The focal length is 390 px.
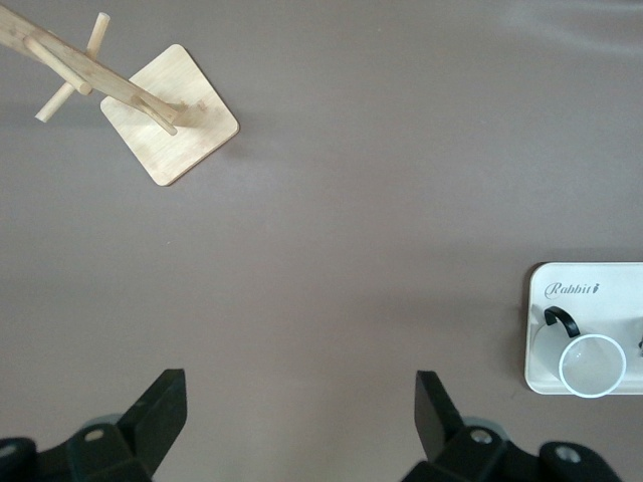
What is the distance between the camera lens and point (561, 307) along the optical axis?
2.063 feet

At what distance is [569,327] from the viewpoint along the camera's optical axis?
560 mm

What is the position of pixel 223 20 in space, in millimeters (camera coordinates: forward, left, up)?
(593, 155, 345)

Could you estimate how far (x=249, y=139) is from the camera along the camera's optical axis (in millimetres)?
611

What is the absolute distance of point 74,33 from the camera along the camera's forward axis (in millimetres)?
598

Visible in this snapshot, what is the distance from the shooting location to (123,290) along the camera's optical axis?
0.640 meters

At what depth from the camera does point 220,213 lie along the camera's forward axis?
62.4cm

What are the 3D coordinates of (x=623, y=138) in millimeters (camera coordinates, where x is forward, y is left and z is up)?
(604, -467, 168)

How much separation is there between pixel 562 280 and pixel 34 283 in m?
0.864

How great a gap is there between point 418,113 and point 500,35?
17.0 cm

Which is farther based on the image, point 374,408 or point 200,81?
point 374,408

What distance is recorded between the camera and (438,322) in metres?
0.639

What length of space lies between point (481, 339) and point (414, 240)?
202 millimetres

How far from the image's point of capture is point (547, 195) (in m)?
0.615

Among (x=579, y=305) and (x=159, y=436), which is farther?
(x=579, y=305)

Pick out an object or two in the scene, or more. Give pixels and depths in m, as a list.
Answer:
- table (297, 402): 0.657 m

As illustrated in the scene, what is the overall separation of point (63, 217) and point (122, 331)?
0.209 metres
